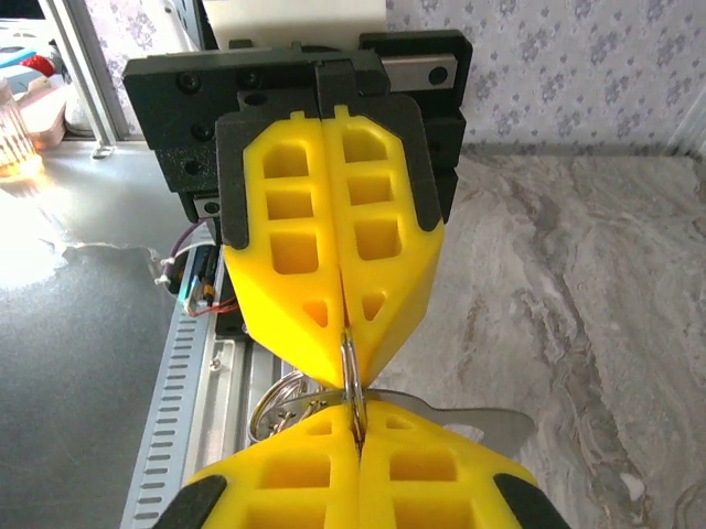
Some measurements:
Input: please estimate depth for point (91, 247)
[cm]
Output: 52.4cm
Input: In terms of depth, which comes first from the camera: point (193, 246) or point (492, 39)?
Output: Point (193, 246)
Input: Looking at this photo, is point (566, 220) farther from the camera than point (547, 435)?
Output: Yes
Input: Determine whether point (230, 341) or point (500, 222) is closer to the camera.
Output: Point (230, 341)
